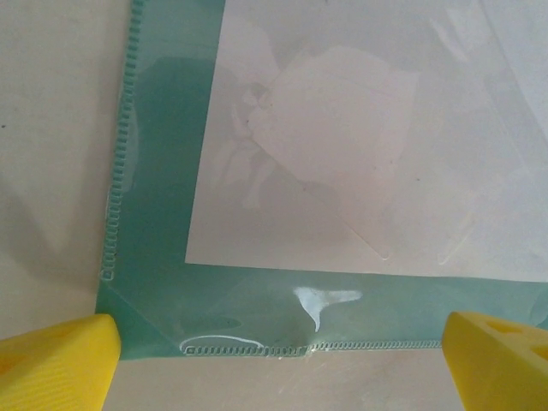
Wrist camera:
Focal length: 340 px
1. the surface at [419, 224] further from lens than the surface at [138, 329]
(Y/N)
Y.
2. Under 50 mm from the camera, the surface at [430, 75]? (Y/N)
N.
3. What's the distance to the surface at [329, 58] from the camera position in mm? A rough figure will do. Just the number.
96
4. Of the surface at [420, 388] and the surface at [321, 212], is the latter farther from the camera? (Y/N)
N.
